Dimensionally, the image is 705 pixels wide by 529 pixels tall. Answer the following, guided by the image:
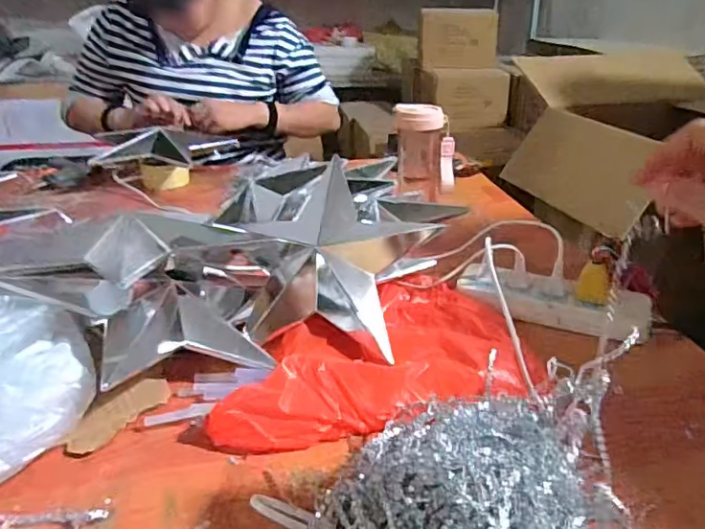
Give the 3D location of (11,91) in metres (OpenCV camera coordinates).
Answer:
(-1.383, -0.716, 2.446)

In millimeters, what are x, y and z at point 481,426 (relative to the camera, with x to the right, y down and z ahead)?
(98, 121, 412)

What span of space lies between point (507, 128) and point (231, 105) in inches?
64.82

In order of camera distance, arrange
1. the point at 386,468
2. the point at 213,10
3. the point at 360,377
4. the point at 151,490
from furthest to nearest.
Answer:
1. the point at 213,10
2. the point at 360,377
3. the point at 151,490
4. the point at 386,468

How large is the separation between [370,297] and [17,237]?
22.65 inches

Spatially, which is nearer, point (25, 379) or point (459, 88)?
point (25, 379)

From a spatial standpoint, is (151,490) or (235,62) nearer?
(151,490)

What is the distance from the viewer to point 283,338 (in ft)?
1.954

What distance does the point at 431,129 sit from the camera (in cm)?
96.3

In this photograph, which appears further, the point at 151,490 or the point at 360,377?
the point at 360,377

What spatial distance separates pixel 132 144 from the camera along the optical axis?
3.607 feet

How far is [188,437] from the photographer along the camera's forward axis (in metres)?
0.492

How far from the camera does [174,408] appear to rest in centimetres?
52.7

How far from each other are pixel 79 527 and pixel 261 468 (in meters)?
0.125

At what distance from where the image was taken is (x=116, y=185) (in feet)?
3.491

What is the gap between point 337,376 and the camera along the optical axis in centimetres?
50.6

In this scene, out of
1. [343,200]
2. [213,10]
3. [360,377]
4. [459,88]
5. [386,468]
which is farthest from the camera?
[459,88]

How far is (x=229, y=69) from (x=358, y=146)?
1477mm

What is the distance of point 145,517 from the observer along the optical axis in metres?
0.419

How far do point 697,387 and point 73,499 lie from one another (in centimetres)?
54.7

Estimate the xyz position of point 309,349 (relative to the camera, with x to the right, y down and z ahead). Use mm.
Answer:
(-41, 87, 590)

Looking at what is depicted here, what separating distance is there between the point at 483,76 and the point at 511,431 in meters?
2.142

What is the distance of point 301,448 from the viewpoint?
0.475 metres
